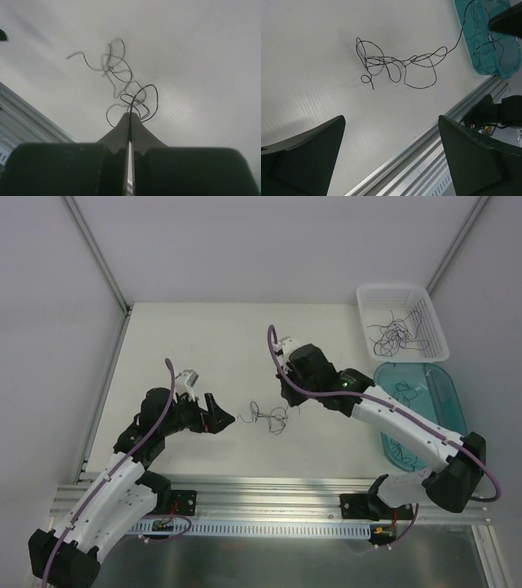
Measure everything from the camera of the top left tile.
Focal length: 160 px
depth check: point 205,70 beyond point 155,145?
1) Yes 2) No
1
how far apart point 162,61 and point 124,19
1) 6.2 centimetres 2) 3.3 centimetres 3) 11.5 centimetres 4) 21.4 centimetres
3
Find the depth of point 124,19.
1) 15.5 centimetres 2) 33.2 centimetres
2
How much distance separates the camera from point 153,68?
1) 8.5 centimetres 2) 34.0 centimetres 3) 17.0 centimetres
2
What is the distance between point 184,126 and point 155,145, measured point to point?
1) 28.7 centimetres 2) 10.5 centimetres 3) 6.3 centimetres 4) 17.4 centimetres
1
